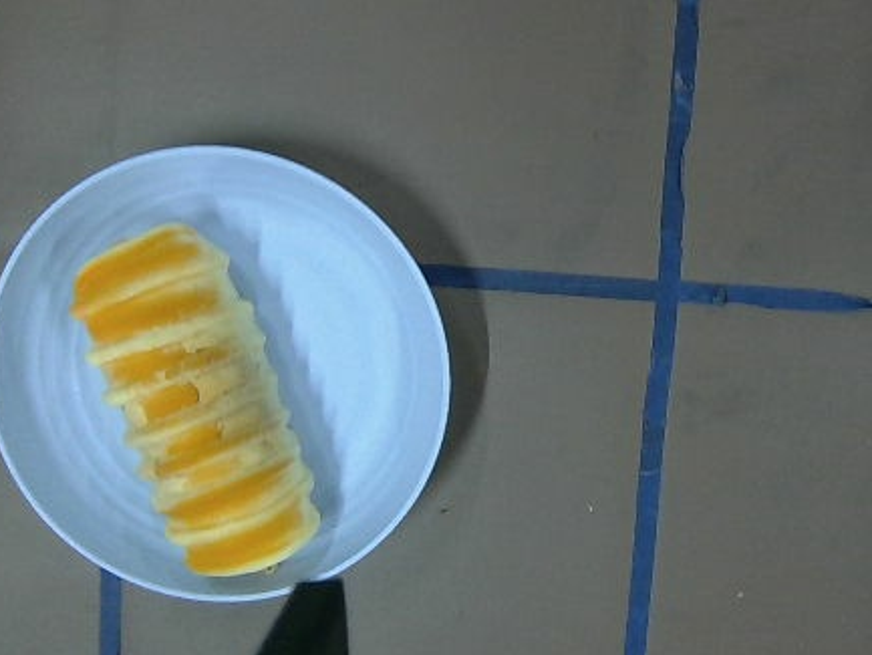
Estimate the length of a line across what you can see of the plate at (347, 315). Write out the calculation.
Actual size ≈ 20.0 cm
Edge pixels: (215, 148), (215, 599)
Apparent size = 599 - 148 = 451 px
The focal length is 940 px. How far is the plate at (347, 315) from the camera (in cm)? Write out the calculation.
Depth = focal length * actual size / apparent size = 940 * 20.0 / 451 = 41.7 cm
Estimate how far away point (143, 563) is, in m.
0.414
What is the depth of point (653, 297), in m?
0.420
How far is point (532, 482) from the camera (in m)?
0.430
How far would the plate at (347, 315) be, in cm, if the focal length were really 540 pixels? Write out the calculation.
Depth = focal length * actual size / apparent size = 540 * 20.0 / 451 = 23.9 cm
